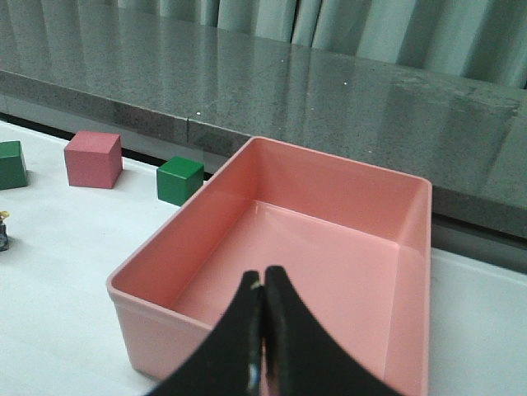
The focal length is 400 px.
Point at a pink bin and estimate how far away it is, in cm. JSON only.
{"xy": [344, 223], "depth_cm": 56.4}
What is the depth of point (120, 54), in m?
0.833
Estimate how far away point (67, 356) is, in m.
0.363
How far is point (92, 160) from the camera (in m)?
0.563
